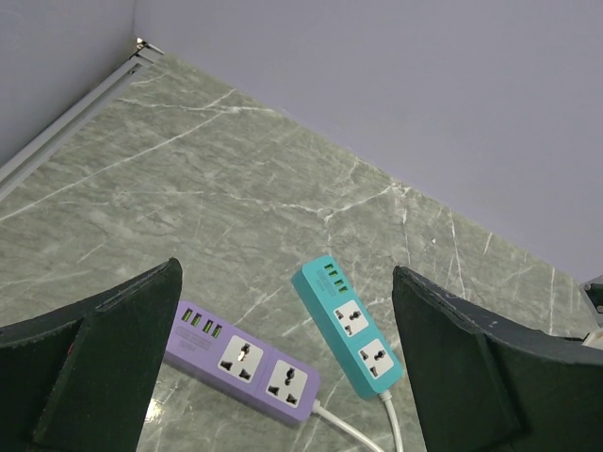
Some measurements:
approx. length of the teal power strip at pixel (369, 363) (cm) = 15.8
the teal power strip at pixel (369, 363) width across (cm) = 5.5
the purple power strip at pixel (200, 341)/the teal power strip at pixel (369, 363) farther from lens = teal power strip
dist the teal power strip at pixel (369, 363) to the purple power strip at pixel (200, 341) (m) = 0.179
